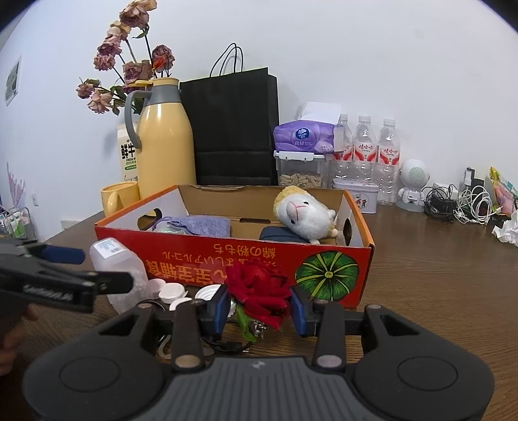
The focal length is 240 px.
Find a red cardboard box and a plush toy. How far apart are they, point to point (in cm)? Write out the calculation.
Red cardboard box: pixel (333, 268), depth ≈ 20.8 cm
Plush toy: pixel (295, 208), depth ≈ 27.7 cm
Offset across the image ≈ 6.5 cm
Depth offset = 27.7 - 20.8 = 6.9 cm
Total distance = sqrt(offset across the image^2 + depth offset^2) = sqrt(6.5^2 + 6.9^2) = 9.5 cm
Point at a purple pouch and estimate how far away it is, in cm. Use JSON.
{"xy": [299, 135], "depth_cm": 47.3}
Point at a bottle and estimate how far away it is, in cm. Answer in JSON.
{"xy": [389, 146], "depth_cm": 50.6}
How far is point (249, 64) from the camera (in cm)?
55.0
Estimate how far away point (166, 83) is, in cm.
41.8
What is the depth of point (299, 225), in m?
0.286
